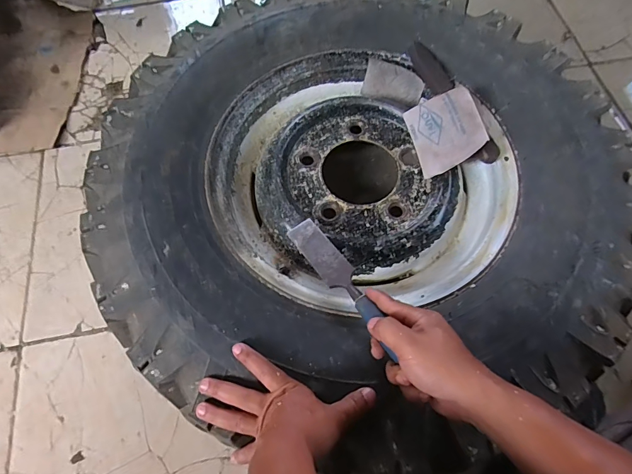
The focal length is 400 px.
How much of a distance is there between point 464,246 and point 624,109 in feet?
2.031

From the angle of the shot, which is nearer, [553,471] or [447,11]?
[553,471]

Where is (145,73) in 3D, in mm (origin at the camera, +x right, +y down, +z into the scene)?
(-269, -259, 631)

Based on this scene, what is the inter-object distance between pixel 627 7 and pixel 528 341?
3.064 feet

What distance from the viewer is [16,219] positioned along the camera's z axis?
2.451 ft

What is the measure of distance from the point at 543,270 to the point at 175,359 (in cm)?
44.4

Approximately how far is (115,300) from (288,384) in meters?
0.238

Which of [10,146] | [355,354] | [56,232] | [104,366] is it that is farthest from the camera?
[10,146]

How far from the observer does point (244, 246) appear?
0.538 metres

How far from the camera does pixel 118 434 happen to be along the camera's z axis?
0.595m

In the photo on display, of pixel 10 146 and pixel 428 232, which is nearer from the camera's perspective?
pixel 428 232

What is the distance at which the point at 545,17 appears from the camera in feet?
3.188

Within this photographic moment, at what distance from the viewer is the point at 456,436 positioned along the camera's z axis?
0.414m

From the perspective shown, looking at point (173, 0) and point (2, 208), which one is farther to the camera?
point (173, 0)

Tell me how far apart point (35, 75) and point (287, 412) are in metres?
0.956

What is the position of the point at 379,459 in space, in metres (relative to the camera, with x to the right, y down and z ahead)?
(0.066, 0.230, 0.412)

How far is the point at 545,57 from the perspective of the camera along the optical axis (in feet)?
2.092

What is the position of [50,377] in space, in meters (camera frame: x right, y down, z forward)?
(-0.418, 0.222, 0.625)

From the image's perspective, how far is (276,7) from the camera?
0.679m

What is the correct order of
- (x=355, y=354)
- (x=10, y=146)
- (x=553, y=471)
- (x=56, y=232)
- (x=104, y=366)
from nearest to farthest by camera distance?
(x=553, y=471) < (x=355, y=354) < (x=104, y=366) < (x=56, y=232) < (x=10, y=146)

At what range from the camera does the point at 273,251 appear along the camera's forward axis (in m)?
0.573

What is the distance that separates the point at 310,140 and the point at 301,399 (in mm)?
396

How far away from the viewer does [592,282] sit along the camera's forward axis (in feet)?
1.558
